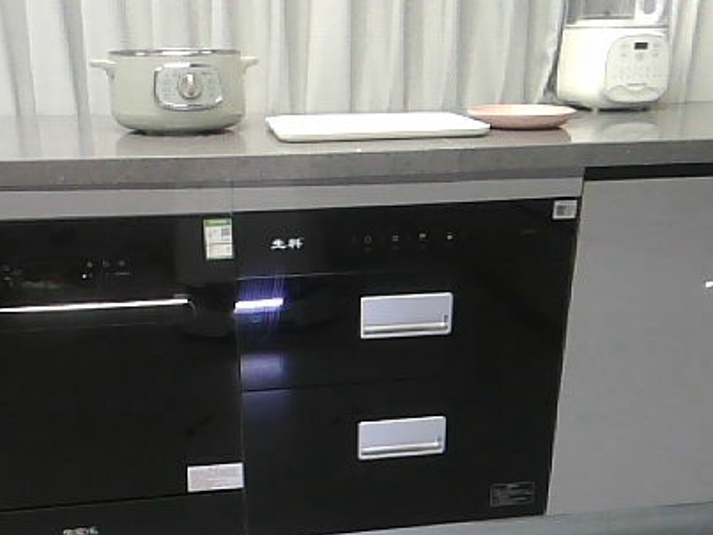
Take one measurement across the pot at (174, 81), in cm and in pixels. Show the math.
Real size ≈ 13.2 cm
Endpoints: (174, 50), (174, 131)
Size in the image = 131 - 50 = 81 px
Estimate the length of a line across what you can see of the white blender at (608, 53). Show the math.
Real size ≈ 22.7 cm
Endpoints: (559, 52), (670, 55)
Size in the image = √((670 - 559)² + (55 - 52)²) = 111 px
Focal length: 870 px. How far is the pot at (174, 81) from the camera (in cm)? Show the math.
Distance from the camera = focal length · real size / size in the image = 870 · 13.2 / 81 = 141.8 cm
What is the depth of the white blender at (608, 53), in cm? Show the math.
Distance from the camera = focal length · real size / size in the image = 870 · 22.7 / 111 = 177.9 cm
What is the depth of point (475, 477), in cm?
167.2
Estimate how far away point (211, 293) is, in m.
1.44
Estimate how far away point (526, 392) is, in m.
1.61
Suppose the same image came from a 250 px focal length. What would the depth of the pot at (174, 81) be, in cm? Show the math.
Distance from the camera = focal length · real size / size in the image = 250 · 13.2 / 81 = 40.7 cm
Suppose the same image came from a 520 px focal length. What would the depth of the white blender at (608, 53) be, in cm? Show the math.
Distance from the camera = focal length · real size / size in the image = 520 · 22.7 / 111 = 106.3 cm
